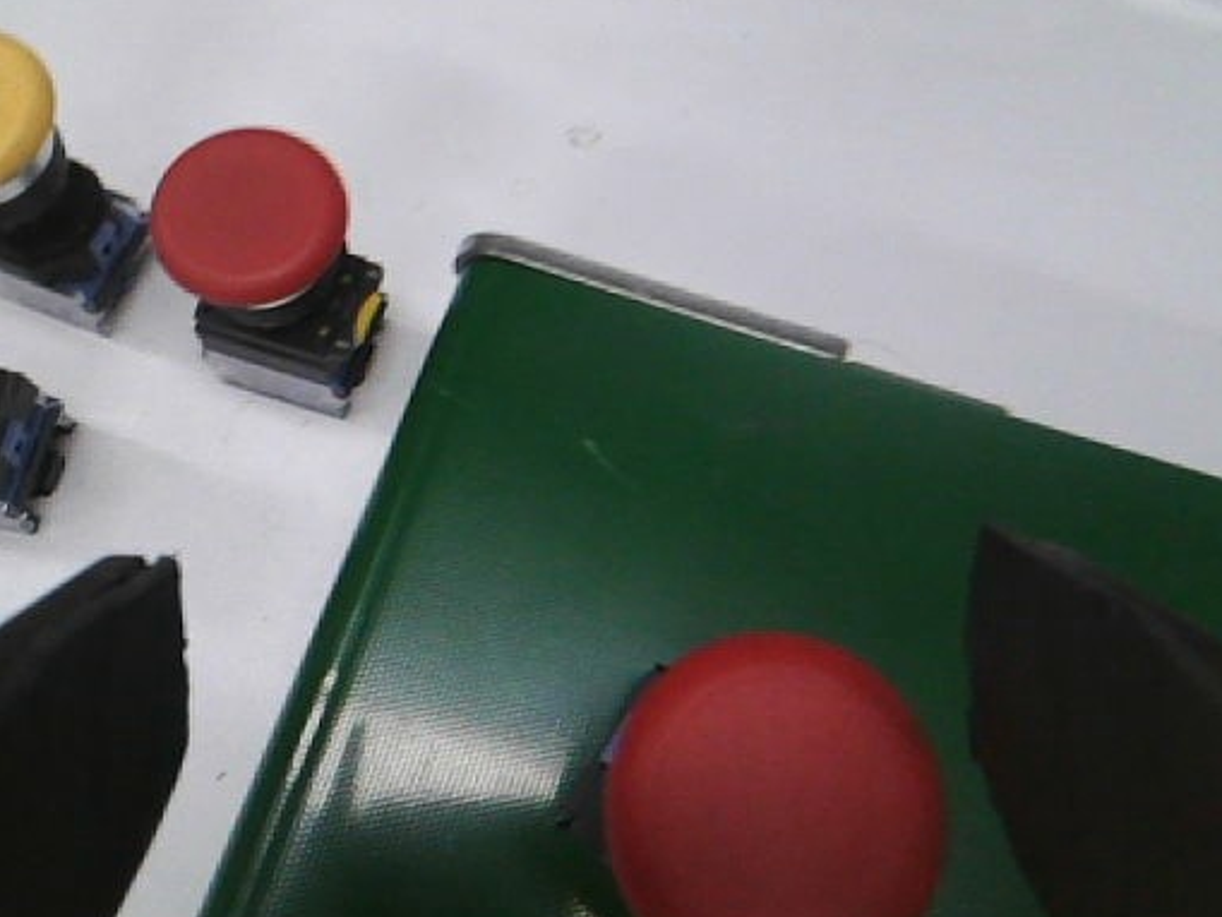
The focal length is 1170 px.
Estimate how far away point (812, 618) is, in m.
0.212
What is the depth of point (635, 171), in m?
0.322
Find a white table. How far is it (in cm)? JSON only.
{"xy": [769, 51], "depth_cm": 33.9}
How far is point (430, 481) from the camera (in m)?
0.218
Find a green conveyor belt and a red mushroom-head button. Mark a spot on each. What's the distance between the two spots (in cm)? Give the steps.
Green conveyor belt: at (598, 529), depth ≈ 21.6 cm
Red mushroom-head button: at (774, 807), depth ≈ 12.3 cm
Gap across the image ≈ 2.2 cm
Depth gap = 21.6 - 12.3 = 9.3 cm
Straight-line distance = sqrt(gap across the image^2 + depth gap^2) = sqrt(2.2^2 + 9.3^2) = 9.6 cm
